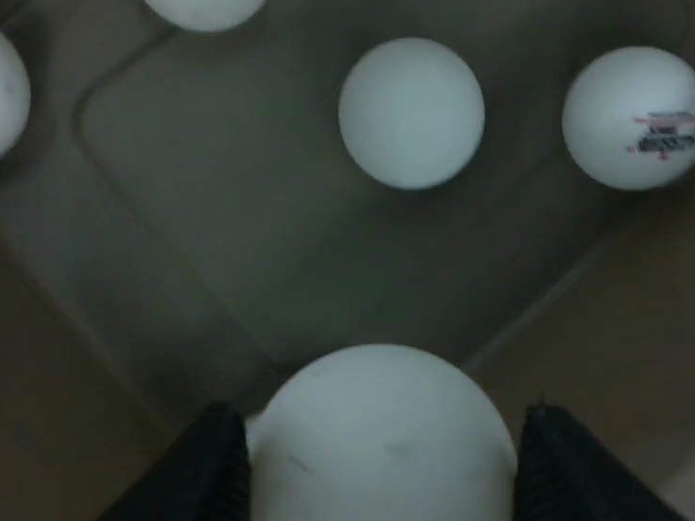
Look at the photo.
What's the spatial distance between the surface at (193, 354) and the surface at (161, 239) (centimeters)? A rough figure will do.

3

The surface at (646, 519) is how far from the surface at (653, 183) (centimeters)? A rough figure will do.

17

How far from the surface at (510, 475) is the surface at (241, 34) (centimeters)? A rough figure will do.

17

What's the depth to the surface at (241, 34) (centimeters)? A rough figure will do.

25

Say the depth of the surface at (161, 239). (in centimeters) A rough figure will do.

24

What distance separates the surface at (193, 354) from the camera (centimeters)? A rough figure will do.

24

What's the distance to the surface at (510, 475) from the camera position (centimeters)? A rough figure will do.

12

